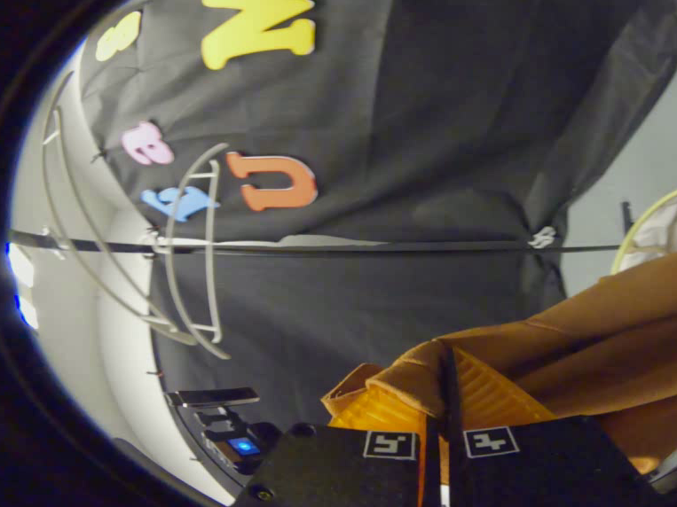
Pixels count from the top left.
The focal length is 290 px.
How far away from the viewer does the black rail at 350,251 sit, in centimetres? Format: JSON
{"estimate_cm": 92.8}
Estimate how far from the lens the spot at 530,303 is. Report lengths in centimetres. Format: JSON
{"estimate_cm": 96.5}
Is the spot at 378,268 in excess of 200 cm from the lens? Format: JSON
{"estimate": false}
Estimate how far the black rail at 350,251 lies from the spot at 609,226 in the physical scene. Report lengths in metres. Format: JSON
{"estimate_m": 0.898}
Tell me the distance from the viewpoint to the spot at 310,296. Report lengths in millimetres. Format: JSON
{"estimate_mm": 1005}
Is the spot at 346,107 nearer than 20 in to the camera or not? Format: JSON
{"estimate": false}
